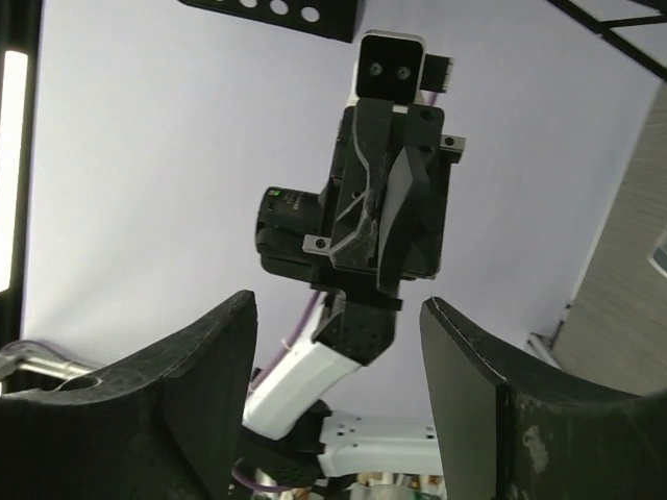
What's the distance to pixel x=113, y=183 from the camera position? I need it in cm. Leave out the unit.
75.7
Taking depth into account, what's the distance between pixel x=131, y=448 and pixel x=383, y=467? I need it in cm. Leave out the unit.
50.1
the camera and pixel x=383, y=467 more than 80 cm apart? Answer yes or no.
no
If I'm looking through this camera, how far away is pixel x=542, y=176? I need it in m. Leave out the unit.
0.723
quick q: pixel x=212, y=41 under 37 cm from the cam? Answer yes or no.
no
